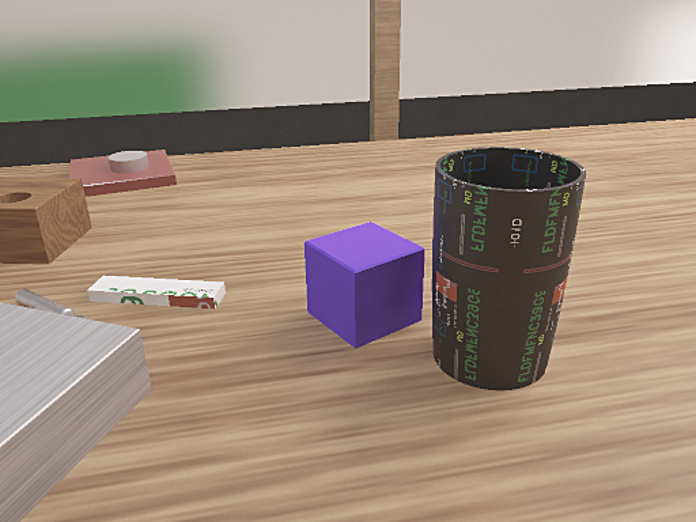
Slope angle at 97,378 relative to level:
90 degrees
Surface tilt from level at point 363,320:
90 degrees
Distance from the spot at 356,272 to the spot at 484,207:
6.5 centimetres
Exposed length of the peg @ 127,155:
1.0 centimetres
